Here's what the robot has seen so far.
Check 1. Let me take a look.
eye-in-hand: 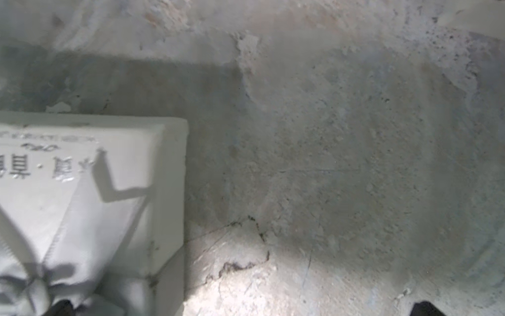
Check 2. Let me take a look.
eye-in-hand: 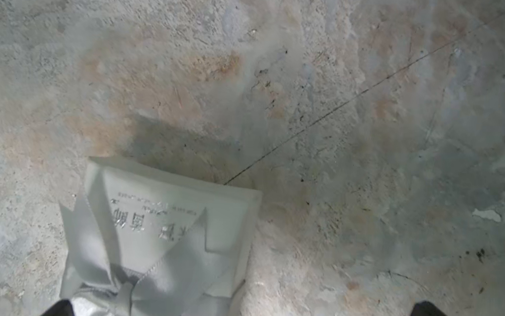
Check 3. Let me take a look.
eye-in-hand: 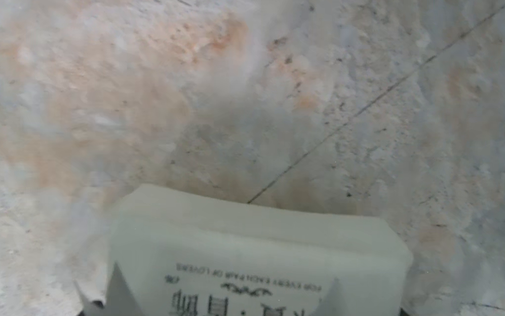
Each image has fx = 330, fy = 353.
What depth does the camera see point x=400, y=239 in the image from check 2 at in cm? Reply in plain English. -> 16.0 centimeters from the camera.
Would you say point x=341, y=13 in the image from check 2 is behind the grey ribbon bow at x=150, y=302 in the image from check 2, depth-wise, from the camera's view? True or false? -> true
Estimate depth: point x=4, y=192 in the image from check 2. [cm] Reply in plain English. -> Depth: 18.4 centimeters.
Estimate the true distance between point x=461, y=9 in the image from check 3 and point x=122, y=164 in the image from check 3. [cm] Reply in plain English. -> Roughly 12.5 centimeters in a straight line.
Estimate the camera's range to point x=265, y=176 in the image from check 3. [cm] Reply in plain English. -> It's about 11.7 centimeters away.
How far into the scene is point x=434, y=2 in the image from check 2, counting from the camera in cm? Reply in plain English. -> Approximately 15.9 centimeters.
